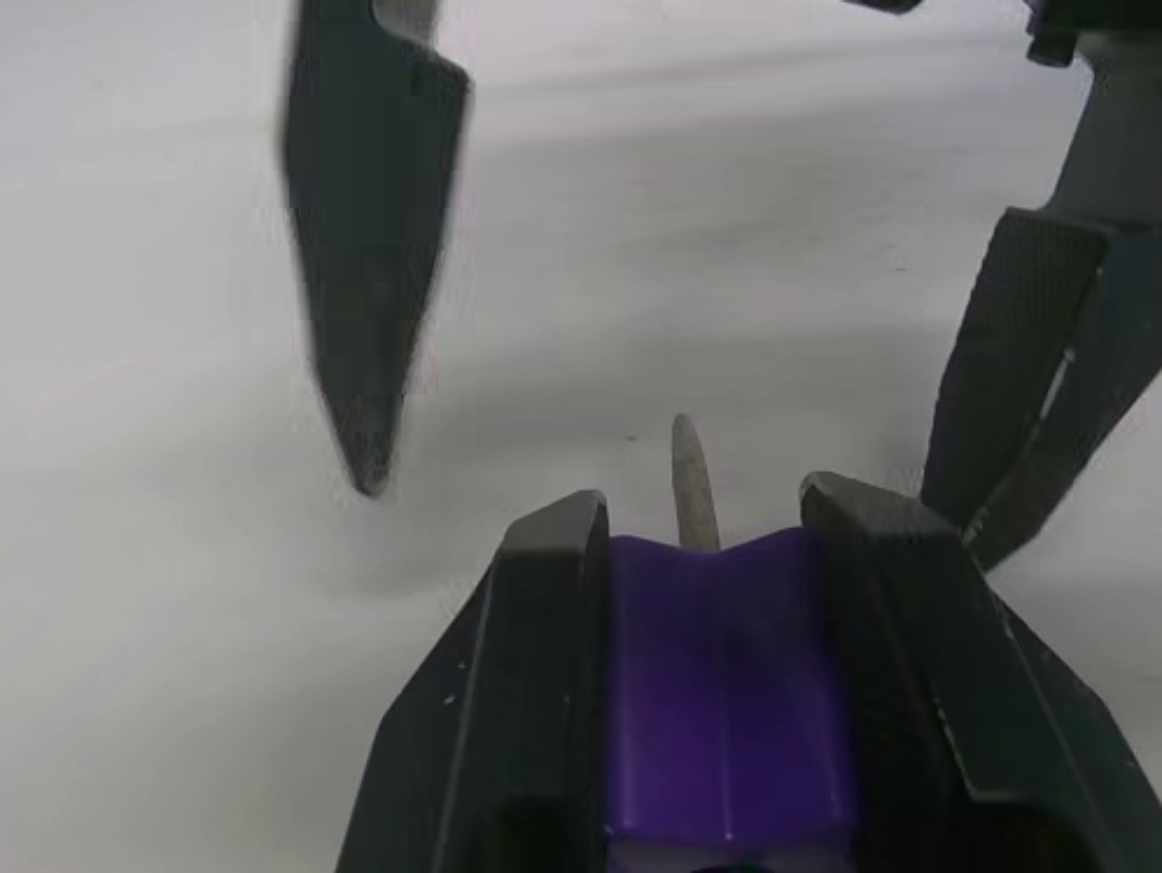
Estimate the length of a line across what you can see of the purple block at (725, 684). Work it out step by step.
Real size ≈ 2.8 cm
Endpoints: (720, 554), (733, 867)
Apparent size = √((733 - 720)² + (867 - 554)²) = 313 px
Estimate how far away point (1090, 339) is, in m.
0.09
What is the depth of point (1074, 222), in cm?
9.7
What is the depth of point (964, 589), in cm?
7.0
